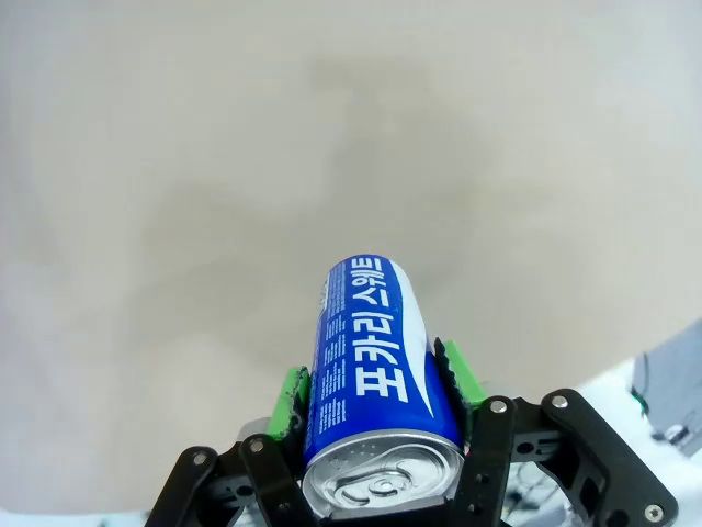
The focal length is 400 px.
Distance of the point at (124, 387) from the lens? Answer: The camera is 13.2 inches from the point at (124, 387).
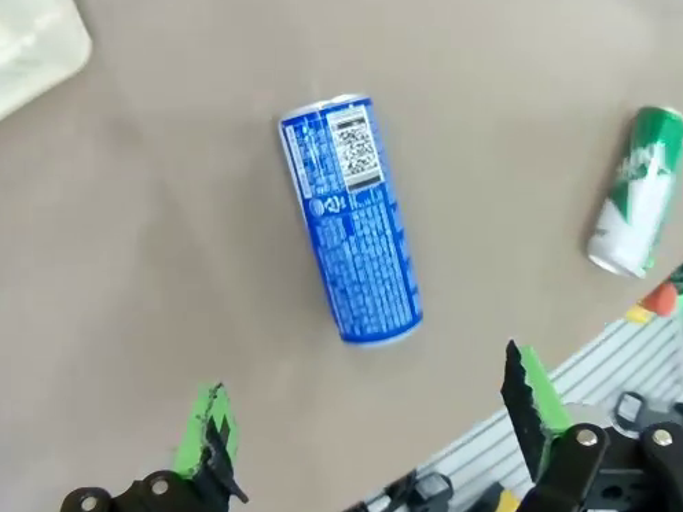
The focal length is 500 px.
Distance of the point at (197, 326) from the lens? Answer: The camera is 11.3 inches from the point at (197, 326).
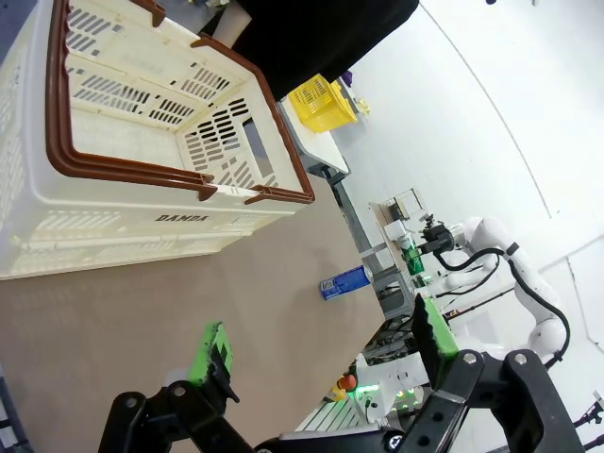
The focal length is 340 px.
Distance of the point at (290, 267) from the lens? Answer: The camera is 30.6 inches from the point at (290, 267).
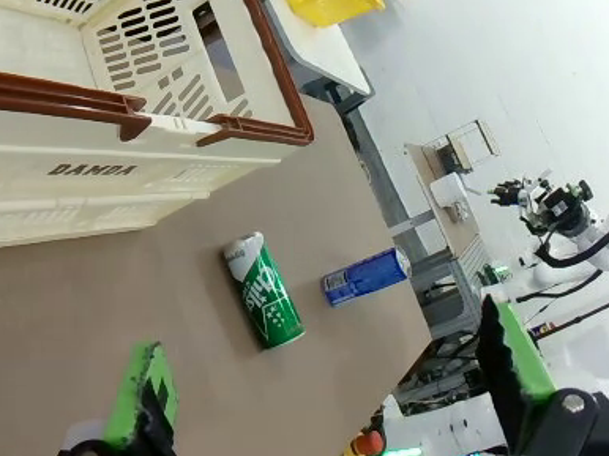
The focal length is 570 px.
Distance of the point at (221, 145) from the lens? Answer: The camera is 15.5 inches from the point at (221, 145).
